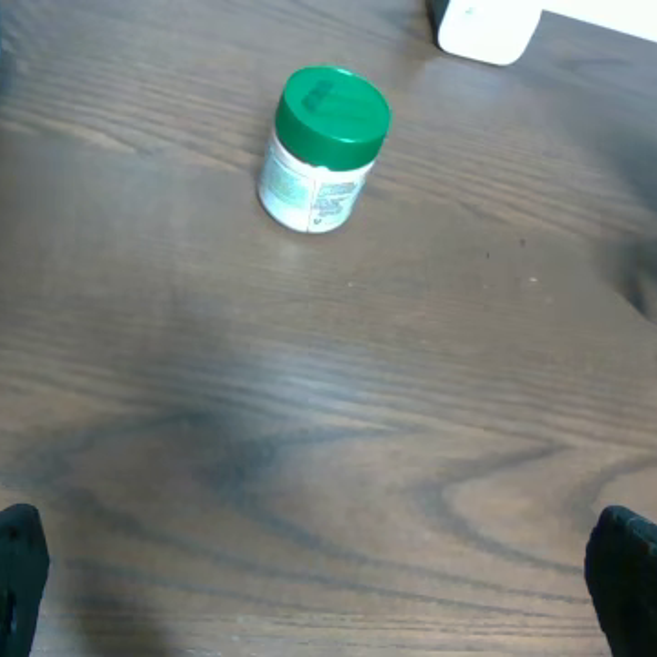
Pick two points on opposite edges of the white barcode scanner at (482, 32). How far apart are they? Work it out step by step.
Real size ≈ 8.7 cm
Endpoints: (437, 32), (531, 32)
Size in pixels = 531 − 437 = 94 px
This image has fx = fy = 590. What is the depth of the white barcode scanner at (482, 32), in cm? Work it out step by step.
Distance = focal length × real size / size in pixels = 590 × 8.7 / 94 = 54.6 cm
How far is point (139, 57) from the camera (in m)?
0.442
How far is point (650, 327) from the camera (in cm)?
44.1
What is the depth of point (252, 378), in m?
0.332
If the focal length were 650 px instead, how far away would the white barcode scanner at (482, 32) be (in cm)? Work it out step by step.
Distance = focal length × real size / size in pixels = 650 × 8.7 / 94 = 60.2 cm
